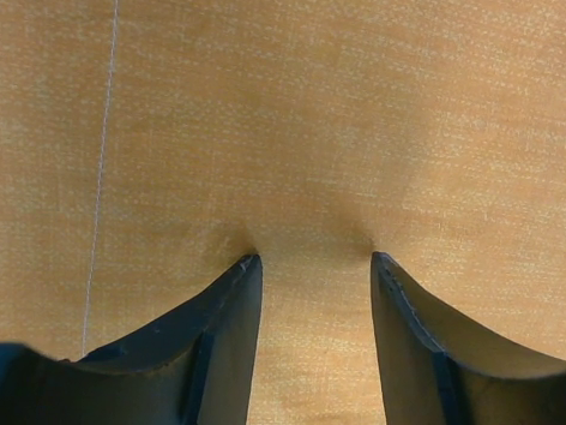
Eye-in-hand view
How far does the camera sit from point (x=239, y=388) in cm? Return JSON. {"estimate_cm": 11.5}
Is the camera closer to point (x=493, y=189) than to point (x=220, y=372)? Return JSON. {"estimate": false}
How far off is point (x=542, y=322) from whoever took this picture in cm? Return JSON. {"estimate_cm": 17.8}
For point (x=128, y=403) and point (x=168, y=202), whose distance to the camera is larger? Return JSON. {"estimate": "point (x=168, y=202)"}
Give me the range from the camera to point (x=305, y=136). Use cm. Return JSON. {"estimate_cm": 13.3}
